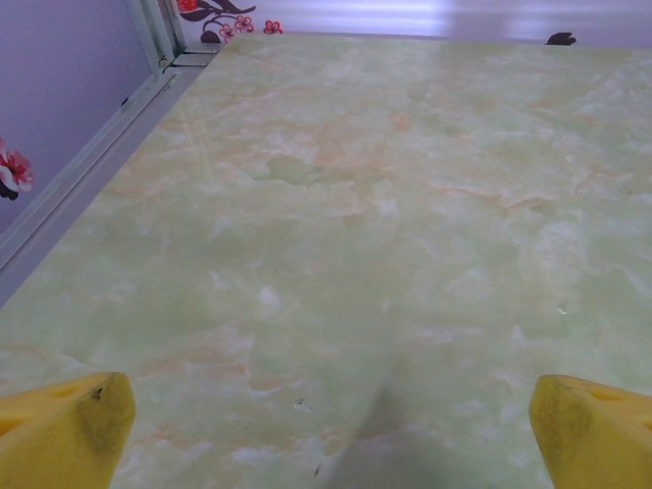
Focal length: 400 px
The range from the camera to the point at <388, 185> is 9.8 inches.
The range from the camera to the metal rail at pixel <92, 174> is 11.4 inches.
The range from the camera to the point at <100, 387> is 3.2 inches.
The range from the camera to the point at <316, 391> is 6.6 inches.
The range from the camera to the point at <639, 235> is 8.4 inches.
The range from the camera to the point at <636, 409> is 2.9 inches.
